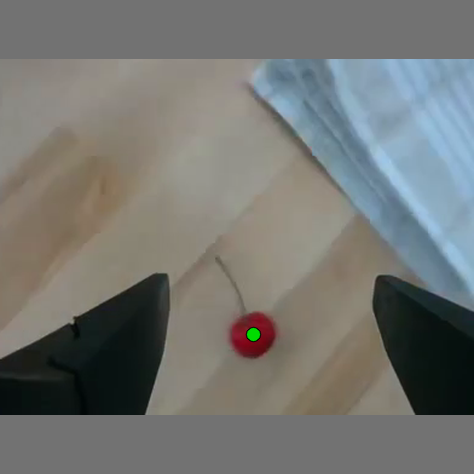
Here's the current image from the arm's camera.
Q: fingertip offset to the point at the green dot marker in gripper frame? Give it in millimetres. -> Left by 2 millimetres; down by 69 millimetres; forward by 76 millimetres.
